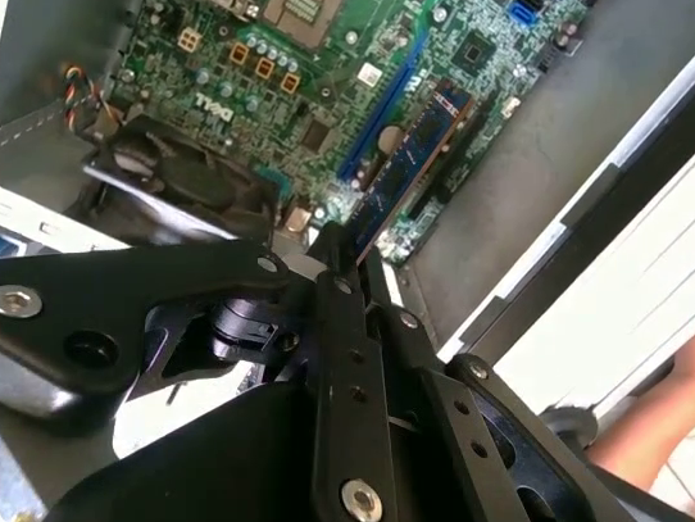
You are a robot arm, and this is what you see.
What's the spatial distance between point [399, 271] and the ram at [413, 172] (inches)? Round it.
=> approx 11 inches
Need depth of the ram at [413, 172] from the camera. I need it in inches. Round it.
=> Roughly 6 inches from the viewpoint.
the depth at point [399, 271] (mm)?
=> About 408 millimetres.
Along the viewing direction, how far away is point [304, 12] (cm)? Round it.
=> Roughly 32 centimetres.
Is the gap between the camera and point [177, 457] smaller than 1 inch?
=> No.
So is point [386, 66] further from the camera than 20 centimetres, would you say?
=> Yes.
